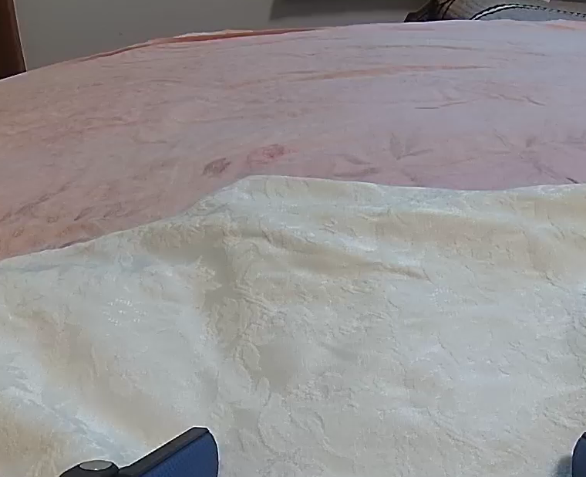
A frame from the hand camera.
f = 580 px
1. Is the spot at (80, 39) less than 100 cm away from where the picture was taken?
no
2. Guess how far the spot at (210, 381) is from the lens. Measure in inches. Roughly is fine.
about 7 in
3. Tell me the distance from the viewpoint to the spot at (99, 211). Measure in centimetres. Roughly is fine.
about 30 cm
